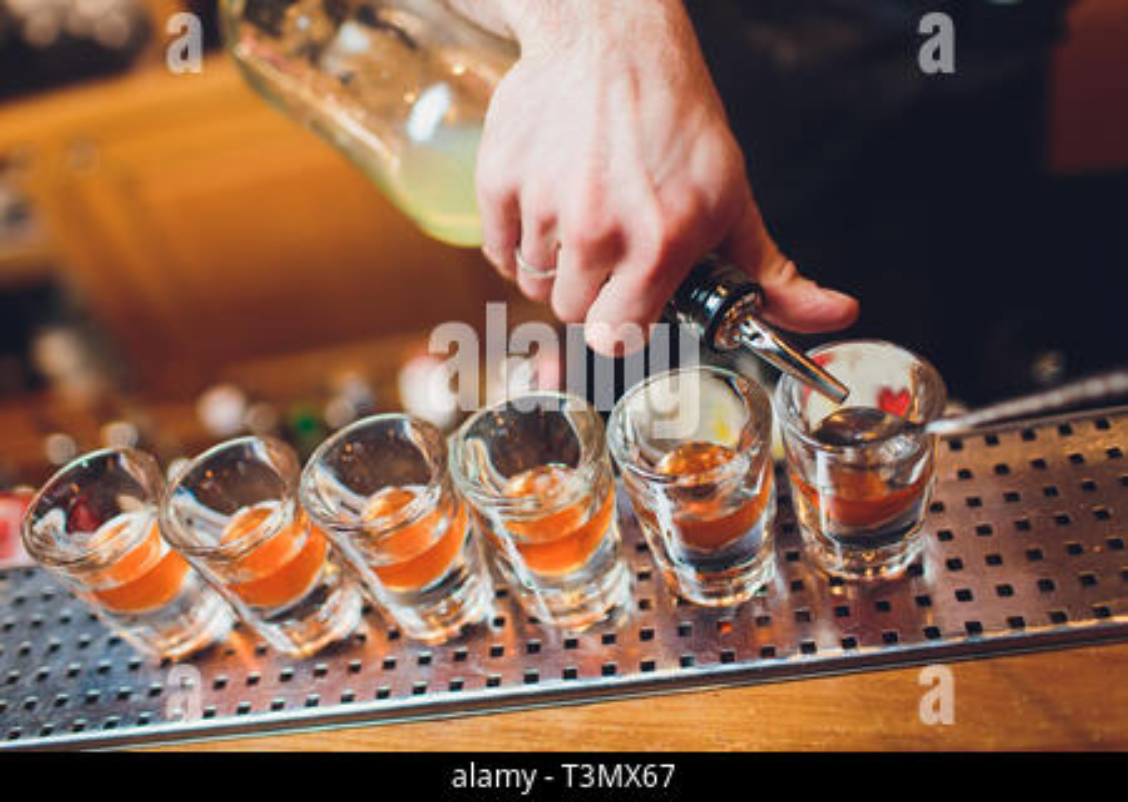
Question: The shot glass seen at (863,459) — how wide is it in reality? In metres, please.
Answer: around 0.043 m

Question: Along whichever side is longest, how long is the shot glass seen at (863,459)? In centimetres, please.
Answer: around 6.8 cm

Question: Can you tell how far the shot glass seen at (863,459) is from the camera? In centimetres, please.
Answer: around 42.7 cm

